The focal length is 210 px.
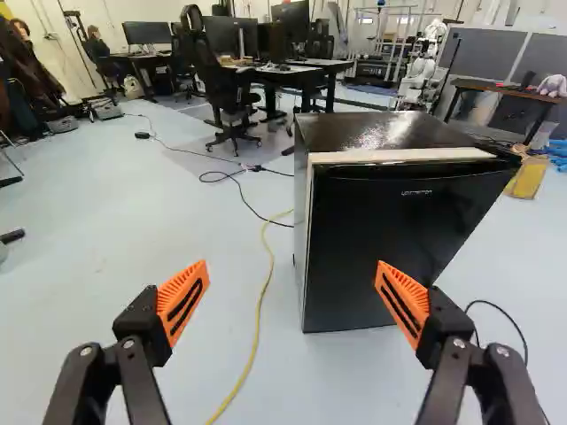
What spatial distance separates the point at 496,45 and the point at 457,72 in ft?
1.35

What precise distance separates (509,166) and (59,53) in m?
6.75

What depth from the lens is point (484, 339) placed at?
0.92 m

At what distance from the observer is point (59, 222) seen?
1.51 metres

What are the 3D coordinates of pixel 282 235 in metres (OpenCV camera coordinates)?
(-0.064, 0.092, 1.394)

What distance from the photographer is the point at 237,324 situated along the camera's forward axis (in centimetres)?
95.0

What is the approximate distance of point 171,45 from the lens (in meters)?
3.57

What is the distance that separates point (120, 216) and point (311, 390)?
5.533 ft

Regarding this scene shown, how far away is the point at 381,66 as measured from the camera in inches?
185.02

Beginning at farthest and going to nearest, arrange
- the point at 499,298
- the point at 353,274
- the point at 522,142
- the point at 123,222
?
the point at 522,142
the point at 123,222
the point at 499,298
the point at 353,274

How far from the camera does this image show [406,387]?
0.79 metres

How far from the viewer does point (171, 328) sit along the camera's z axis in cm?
12.6

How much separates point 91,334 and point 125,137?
2905 mm

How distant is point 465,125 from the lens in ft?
9.54

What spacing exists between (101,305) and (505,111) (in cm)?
422.6

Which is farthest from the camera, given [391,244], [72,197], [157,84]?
[157,84]

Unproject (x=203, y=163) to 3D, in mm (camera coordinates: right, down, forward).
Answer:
(-929, -607, 2215)

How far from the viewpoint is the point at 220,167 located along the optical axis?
2.14 meters

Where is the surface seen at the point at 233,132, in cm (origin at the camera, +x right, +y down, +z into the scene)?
(-69.4, -105.5, 250.4)

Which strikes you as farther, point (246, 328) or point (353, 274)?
point (246, 328)

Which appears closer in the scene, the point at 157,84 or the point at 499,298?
the point at 499,298

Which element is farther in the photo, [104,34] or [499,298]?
[104,34]

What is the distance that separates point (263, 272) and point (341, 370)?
57.8 centimetres
